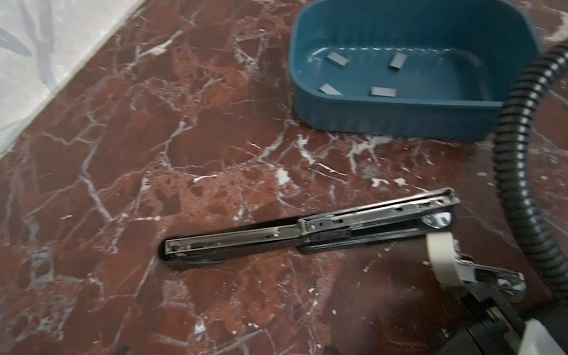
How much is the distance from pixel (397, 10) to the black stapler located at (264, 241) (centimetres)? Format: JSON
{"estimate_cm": 32.0}
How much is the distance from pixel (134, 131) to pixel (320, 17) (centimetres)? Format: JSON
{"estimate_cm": 28.0}
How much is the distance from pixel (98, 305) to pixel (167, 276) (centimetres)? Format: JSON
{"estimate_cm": 7.4}
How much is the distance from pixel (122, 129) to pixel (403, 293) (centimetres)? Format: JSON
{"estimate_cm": 37.2}
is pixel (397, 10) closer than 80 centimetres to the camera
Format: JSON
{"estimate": true}
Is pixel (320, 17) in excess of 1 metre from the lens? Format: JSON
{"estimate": false}
